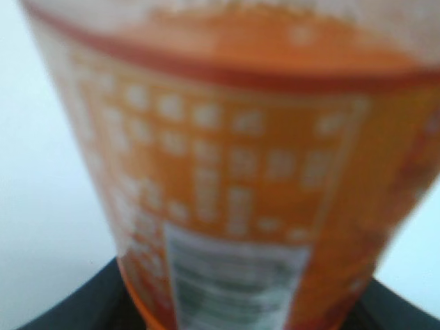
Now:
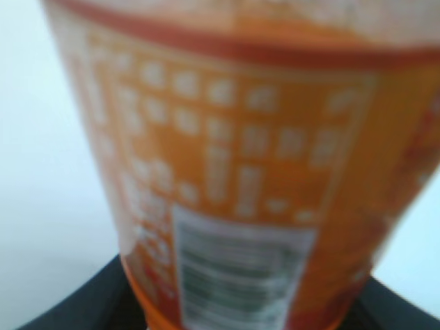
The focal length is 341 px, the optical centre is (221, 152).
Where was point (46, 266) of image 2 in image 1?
[44, 270]
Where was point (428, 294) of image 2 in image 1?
[427, 298]
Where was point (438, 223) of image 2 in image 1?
[437, 225]
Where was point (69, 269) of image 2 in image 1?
[67, 273]
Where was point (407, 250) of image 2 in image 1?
[406, 253]
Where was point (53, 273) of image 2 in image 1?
[50, 277]
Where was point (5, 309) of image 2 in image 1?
[2, 313]
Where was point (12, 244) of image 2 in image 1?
[9, 247]
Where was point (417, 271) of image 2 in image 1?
[416, 274]
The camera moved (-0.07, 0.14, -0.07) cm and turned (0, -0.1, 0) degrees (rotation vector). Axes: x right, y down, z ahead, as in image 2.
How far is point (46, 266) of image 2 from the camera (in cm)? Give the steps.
In image 1: (44, 270)
Lens distortion: small
Without the rotation = (44, 270) rotated by (0, 0.1, 0) degrees = (45, 270)
Shift in y = 270 − 266 = 4 px, too small to triangulate
Estimated depth ≈ 16.9 cm
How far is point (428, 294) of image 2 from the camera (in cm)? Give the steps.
In image 1: (427, 298)
Lens distortion: small
Without the rotation = (427, 298) rotated by (0, 0.1, 0) degrees = (428, 298)
Shift in y = 298 − 294 = 4 px, too small to triangulate
Estimated depth ≈ 17.1 cm
